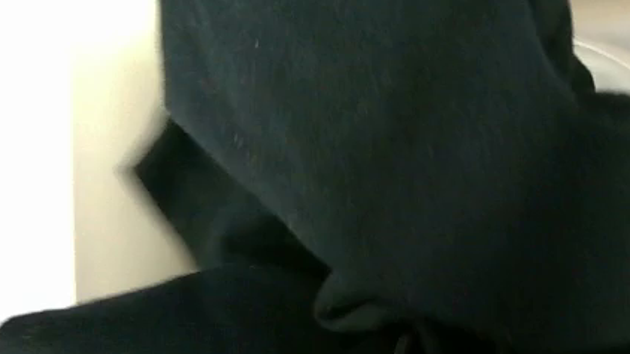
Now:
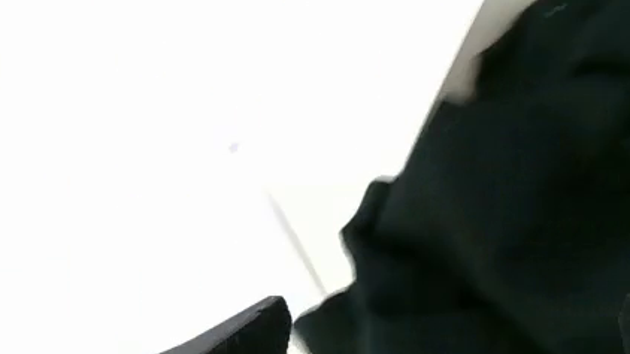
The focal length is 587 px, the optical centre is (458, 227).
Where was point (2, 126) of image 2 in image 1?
out of view
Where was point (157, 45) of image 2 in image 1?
out of view
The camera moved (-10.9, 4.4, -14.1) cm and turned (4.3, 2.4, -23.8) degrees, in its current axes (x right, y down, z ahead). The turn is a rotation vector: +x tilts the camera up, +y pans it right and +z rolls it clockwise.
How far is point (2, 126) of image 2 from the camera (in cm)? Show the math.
Same point in image 1: out of view, so can't triangulate
Depth ≈ 37.3 cm
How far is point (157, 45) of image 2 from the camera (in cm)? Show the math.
Same point in image 1: out of view, so can't triangulate
Depth ≈ 35.3 cm
